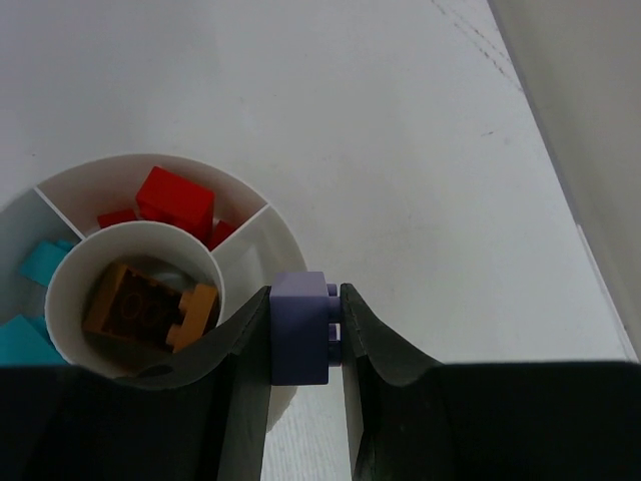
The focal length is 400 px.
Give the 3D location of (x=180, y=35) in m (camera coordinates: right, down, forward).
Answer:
(-0.115, -0.168, 0.317)

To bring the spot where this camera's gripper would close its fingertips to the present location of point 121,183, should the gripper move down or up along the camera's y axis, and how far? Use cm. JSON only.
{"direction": "up", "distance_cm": 4.8}

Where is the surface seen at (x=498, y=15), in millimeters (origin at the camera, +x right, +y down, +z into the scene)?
(200, -259, 445)

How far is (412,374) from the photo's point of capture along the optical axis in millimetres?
69

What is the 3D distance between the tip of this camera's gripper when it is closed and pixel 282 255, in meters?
0.057

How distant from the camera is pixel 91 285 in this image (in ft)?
0.534

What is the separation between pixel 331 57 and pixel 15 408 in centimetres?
37.0

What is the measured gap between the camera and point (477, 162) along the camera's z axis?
36.7 centimetres

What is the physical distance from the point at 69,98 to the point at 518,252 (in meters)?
0.378

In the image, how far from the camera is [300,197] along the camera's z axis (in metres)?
0.306

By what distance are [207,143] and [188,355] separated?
0.794ft

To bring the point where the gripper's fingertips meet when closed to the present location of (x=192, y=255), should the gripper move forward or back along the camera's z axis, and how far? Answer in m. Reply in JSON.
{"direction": "forward", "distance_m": 0.021}

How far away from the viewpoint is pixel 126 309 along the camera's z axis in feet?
0.573

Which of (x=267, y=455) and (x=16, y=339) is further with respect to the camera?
(x=267, y=455)

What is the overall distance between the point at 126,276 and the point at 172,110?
0.564 feet

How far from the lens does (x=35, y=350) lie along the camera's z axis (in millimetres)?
155

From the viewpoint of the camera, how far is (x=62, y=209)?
0.179m

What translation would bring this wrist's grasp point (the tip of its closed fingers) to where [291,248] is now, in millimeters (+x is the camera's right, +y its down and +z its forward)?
(-10, -17, 49)

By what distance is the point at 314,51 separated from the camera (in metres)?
0.350

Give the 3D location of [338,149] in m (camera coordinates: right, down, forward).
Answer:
(0.013, -0.077, 0.328)

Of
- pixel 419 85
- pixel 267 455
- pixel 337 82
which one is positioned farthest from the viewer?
pixel 419 85

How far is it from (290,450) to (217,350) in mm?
202

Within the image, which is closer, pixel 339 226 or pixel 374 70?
pixel 339 226

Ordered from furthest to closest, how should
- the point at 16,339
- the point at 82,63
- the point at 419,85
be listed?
1. the point at 419,85
2. the point at 82,63
3. the point at 16,339

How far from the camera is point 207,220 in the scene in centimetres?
20.1

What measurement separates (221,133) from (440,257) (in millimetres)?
200

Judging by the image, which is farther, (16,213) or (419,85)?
(419,85)
